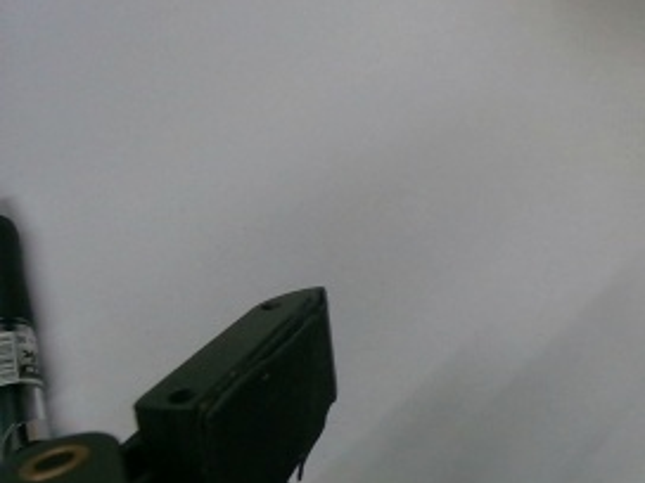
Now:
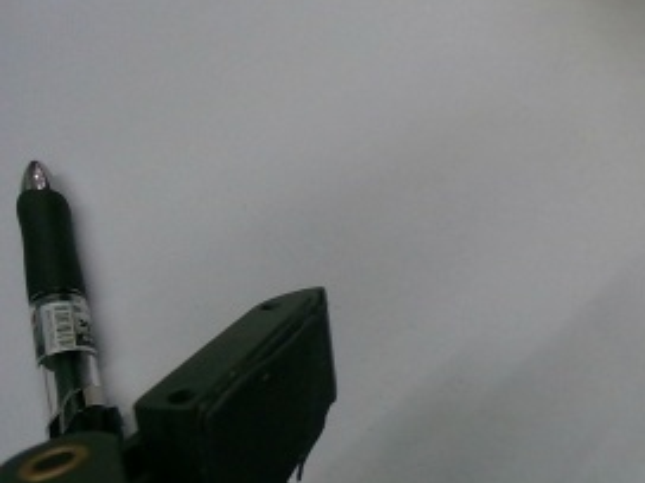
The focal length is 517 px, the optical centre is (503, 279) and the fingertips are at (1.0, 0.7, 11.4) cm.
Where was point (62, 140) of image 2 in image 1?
[14, 160]
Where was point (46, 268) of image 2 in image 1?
out of view
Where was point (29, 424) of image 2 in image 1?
out of view
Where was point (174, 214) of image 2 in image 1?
[126, 236]
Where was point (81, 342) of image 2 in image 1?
[25, 374]
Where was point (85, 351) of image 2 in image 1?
[29, 383]
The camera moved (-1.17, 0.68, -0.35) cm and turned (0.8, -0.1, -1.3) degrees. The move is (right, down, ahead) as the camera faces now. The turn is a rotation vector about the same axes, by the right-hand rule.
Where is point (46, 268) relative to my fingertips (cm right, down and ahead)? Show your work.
In image 1: out of view, so can't triangulate
Estimated depth: about 13.9 cm
Right of the camera = (x - centre x) * depth / focal length = (46 - 503) * 13.9 / 517 = -12.3 cm
Down from the camera = (y - centre y) * depth / focal length = (268 - 279) * 13.9 / 517 = -0.3 cm
Offset = (right, down, depth) - fingertips = (-12.3, -0.3, 13.9) - (1.0, 0.7, 11.4) = (-13.3, -1.0, 2.5) cm
If I closed now, would that point be between the fingertips? no
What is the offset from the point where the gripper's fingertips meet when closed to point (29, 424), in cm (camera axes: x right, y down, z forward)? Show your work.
In image 1: out of view, so can't triangulate
Estimated depth: about 13.0 cm
Right of the camera = (x - centre x) * depth / focal length = (29 - 503) * 13.0 / 517 = -11.9 cm
Down from the camera = (y - centre y) * depth / focal length = (424 - 279) * 13.0 / 517 = 3.6 cm
Offset = (right, down, depth) - fingertips = (-11.9, 3.6, 13.0) - (1.0, 0.7, 11.4) = (-12.9, 2.9, 1.6) cm
If I closed now, would that point be between the fingertips? no
